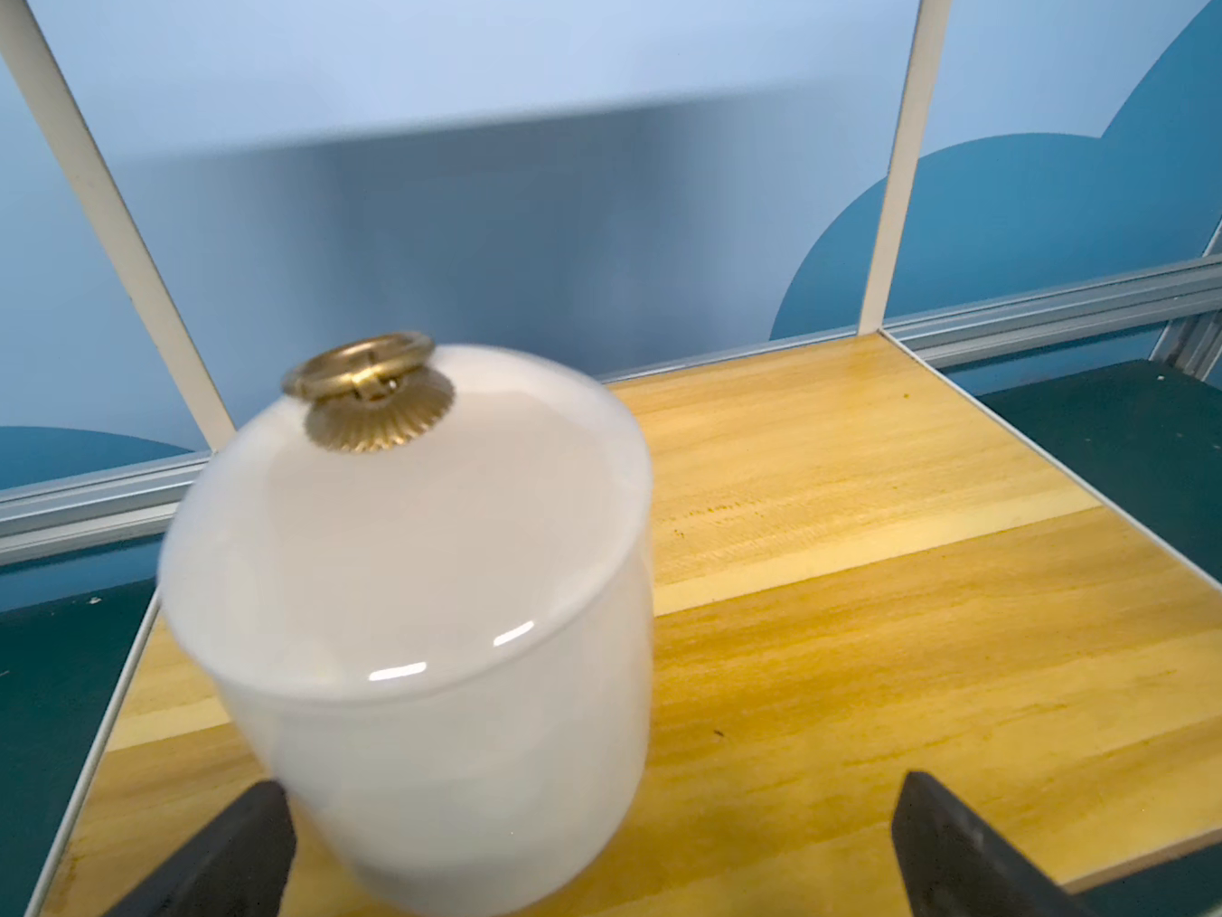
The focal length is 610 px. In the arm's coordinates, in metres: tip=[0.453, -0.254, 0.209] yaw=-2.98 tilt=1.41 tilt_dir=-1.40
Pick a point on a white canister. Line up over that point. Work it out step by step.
White canister: at (406, 551)
Where the gripper would land: (591, 787)
Gap right in the image: about -0.021 m
Gap up in the image: about 0.007 m
Image right, in the arm's axes = (cos(yaw), sin(yaw)) = (cos(-2.98), sin(-2.98)) = (-0.987, -0.161)
Image up, in the arm's axes = (-sin(yaw), cos(yaw)) = (0.161, -0.987)
Move = gap right * image right + gap up * image up = -0.021 * (-0.987, -0.161) + 0.007 * (0.161, -0.987) = (0.022, -0.004) m
Goal = tip + move = (0.453, -0.254) + (0.022, -0.004) = (0.475, -0.258) m
Distance to move = sqrt(0.022^2 + (-0.004)^2) = 0.022 m
Lined up to begin with (within 0.02 m)? 0.022 >= 0.02, so no
